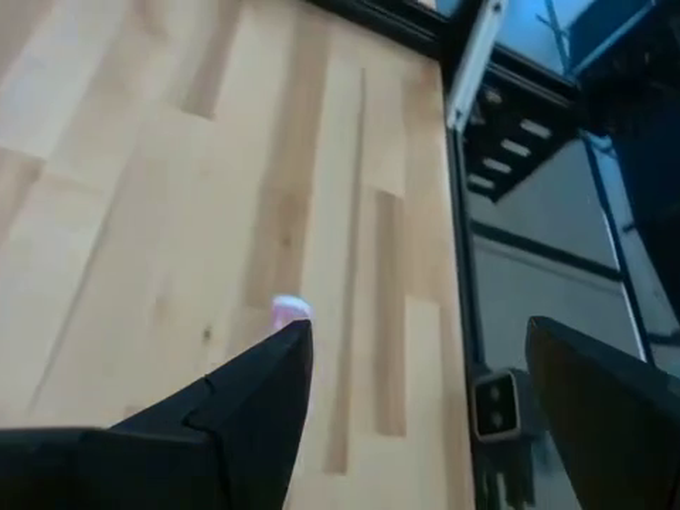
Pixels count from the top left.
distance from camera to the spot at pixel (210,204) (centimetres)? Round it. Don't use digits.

Thirty-four centimetres

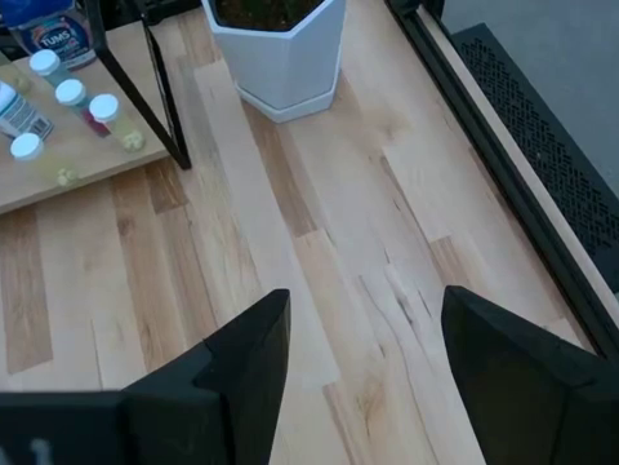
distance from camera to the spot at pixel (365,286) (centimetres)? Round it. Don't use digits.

Forty-two centimetres

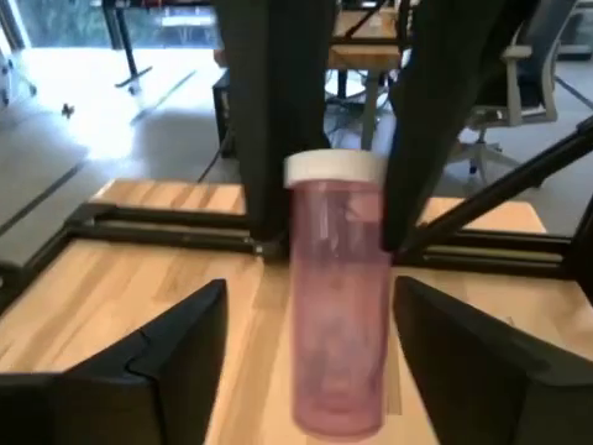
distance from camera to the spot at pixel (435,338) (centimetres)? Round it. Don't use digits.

Eight centimetres

